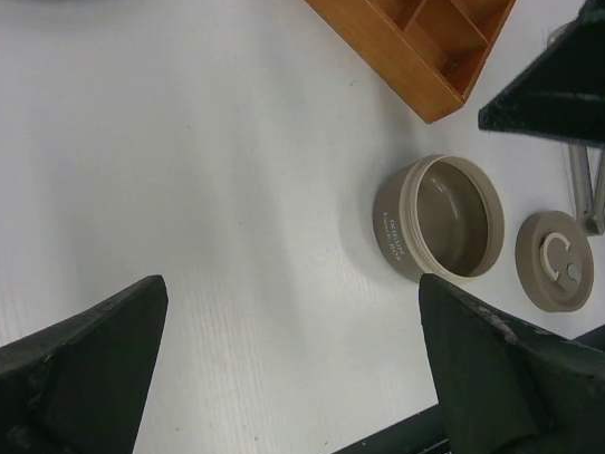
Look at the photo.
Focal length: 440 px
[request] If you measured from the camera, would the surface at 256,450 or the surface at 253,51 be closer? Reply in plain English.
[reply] The surface at 256,450 is nearer.
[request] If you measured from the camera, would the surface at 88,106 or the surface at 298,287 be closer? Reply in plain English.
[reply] The surface at 88,106 is nearer.
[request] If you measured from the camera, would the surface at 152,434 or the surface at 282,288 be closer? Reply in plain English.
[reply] The surface at 152,434 is nearer.
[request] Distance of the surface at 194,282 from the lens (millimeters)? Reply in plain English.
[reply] 308 millimeters, roughly.
